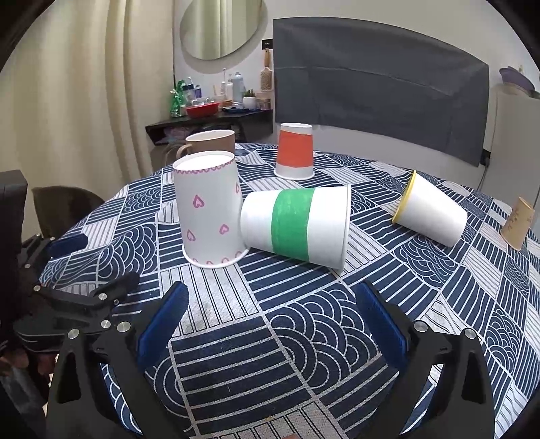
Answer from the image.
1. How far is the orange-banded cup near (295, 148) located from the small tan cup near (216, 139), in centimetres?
About 14.0 centimetres
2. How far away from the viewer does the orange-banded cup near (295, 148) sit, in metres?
About 0.320 metres
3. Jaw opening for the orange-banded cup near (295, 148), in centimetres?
About 5.9 centimetres
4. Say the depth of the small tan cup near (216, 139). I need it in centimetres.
About 34.0 centimetres
